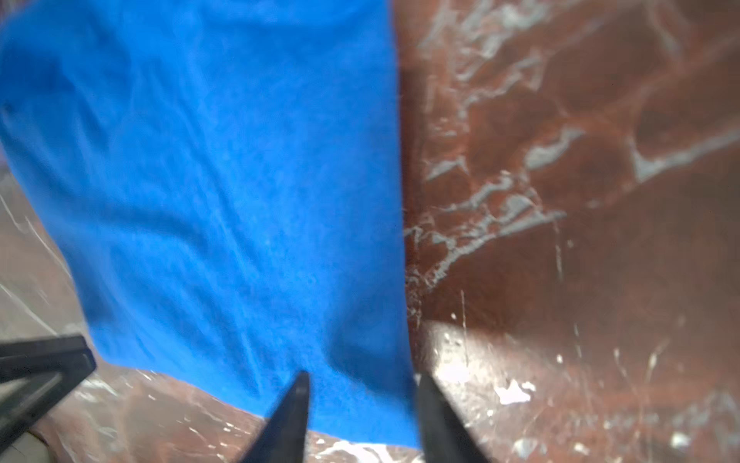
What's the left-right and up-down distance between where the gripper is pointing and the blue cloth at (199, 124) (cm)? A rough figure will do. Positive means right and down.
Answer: (-7, -8)
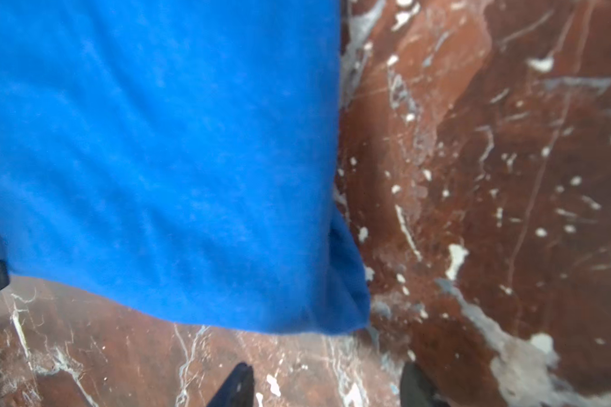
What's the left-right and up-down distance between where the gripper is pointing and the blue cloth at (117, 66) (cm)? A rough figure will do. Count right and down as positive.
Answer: (-7, -8)
